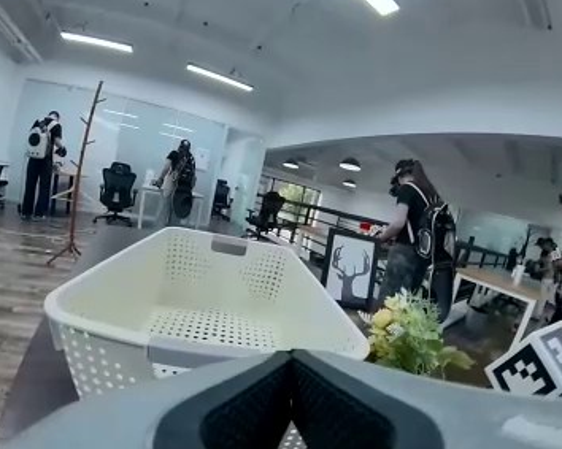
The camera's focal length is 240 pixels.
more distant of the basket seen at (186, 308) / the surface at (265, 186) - The surface at (265, 186).
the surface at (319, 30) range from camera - 2.97 m.
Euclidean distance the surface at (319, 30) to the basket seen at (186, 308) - 4.01 m.
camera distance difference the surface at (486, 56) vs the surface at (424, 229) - 0.26 m.
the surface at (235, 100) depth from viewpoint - 4.80 m.
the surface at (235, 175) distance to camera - 5.18 m.
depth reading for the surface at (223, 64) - 4.23 m.
